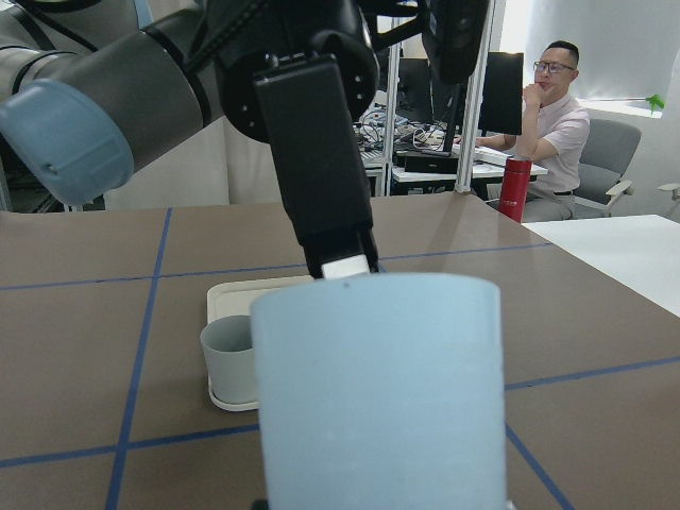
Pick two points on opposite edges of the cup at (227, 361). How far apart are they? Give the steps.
Physical size ≈ 10.4 cm
Edges: (223, 317), (233, 409)
Size in the image = √((233 − 223)² + (409 − 317)²) = 93 px
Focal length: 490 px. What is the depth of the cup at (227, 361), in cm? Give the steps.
Depth = focal length × physical size / size in the image = 490 × 10.4 / 93 = 54.8 cm
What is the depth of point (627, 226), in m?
1.459
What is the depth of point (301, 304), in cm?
12.1
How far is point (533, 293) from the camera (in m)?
0.832
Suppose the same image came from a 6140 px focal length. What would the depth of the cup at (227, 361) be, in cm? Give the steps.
Depth = focal length × physical size / size in the image = 6140 × 10.4 / 93 = 686.6 cm
